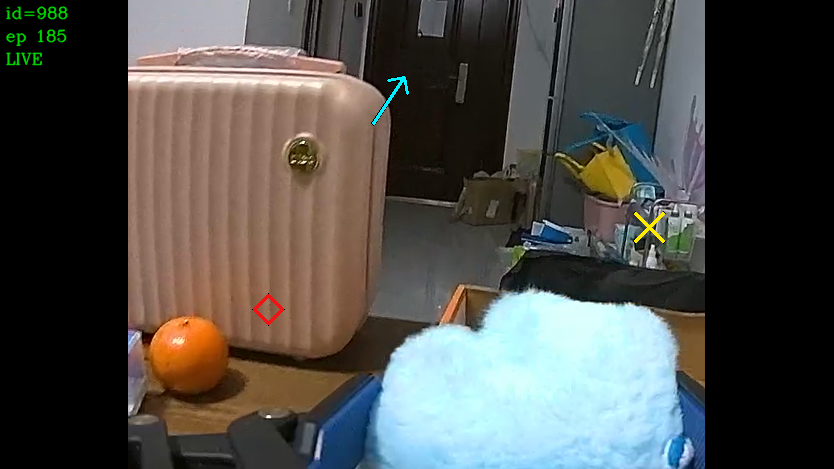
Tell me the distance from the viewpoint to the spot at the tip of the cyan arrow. Approximately 15.5 ft.
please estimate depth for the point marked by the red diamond The point marked by the red diamond sits about 1.6 ft away.
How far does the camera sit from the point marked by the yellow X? Close to 6.5 ft.
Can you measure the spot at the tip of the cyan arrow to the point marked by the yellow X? Best guess: 10.4 ft.
